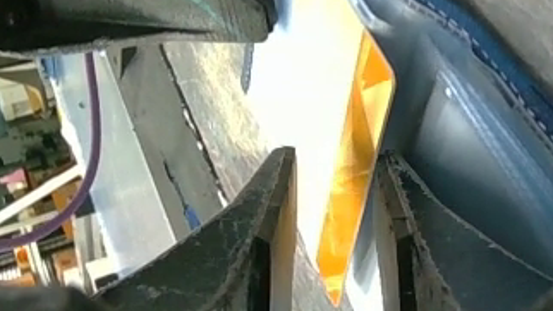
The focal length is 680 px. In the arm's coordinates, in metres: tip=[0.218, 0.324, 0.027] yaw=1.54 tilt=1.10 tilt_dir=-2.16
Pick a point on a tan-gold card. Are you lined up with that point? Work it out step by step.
Tan-gold card: pixel (349, 121)
Going straight down, the gripper lands at: (370, 151)
Offset right in the picture ≈ -0.012 m
Offset up in the picture ≈ 0.003 m
Picture right, in the arm's axes = (cos(yaw), sin(yaw)) = (cos(1.54), sin(1.54)) = (0.031, 1.000)
Picture up, in the arm's axes = (-sin(yaw), cos(yaw)) = (-1.000, 0.031)
Move = offset right × picture right + offset up × picture up = -0.012 × (0.031, 1.000) + 0.003 × (-1.000, 0.031) = (-0.003, -0.012) m
Goal = tip + move = (0.218, 0.324) + (-0.003, -0.012) = (0.215, 0.312) m
Length of the move = √((-0.003)² + (-0.012)²) = 0.012 m
Lined up (within 0.02 m)? 0.012 < 0.02, so yes
